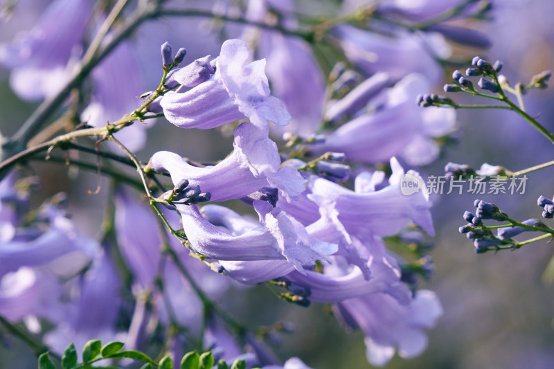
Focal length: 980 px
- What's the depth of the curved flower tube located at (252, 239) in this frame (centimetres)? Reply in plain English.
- In camera coordinates, the curved flower tube located at (252, 239) has a depth of 27.0 cm.
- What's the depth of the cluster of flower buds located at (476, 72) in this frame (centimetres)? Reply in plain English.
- In camera coordinates, the cluster of flower buds located at (476, 72) has a depth of 29.7 cm.
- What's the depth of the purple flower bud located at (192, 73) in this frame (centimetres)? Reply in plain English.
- In camera coordinates, the purple flower bud located at (192, 73) has a depth of 26.5 cm.
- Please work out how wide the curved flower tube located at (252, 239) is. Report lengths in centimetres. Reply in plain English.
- To fit around the curved flower tube located at (252, 239), the fingers should spread 1.7 cm.
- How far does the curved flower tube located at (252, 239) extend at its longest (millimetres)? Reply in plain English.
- The estimated length of the curved flower tube located at (252, 239) is 43 mm.
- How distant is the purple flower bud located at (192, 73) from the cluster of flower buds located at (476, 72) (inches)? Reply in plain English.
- The distance from the cluster of flower buds located at (476, 72) to the purple flower bud located at (192, 73) is 3.5 in.
